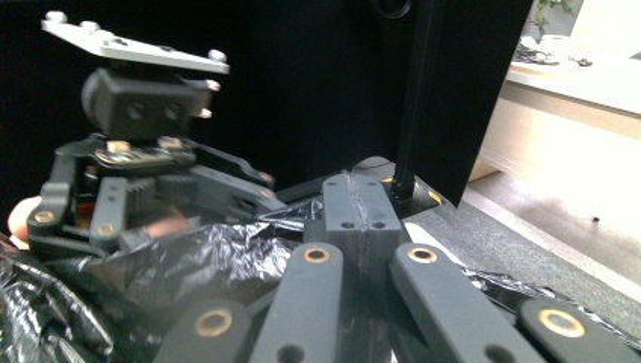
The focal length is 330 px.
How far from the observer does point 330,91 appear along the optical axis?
4.856 ft

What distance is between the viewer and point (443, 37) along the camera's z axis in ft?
4.33

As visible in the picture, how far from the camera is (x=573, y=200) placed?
1400 millimetres

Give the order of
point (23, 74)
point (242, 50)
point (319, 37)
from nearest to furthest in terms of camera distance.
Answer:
point (23, 74)
point (242, 50)
point (319, 37)

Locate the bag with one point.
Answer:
(226, 256)

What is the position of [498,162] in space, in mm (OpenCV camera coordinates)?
(915, -90, 1677)

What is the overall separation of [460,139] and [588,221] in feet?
3.00

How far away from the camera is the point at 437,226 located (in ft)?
5.42

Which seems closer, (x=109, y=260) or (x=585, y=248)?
(x=109, y=260)

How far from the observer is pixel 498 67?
116.4cm

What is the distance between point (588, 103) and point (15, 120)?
6.362ft

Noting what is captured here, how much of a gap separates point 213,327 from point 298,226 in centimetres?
8.1

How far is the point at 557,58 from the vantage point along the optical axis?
4.856ft

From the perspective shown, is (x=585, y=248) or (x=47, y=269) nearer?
(x=47, y=269)

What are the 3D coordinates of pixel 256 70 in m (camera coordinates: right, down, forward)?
(-0.242, -0.419, 1.252)

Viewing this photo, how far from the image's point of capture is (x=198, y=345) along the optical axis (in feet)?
0.17

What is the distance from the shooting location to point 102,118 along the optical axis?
0.535 feet

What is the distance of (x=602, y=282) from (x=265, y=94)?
1585 mm
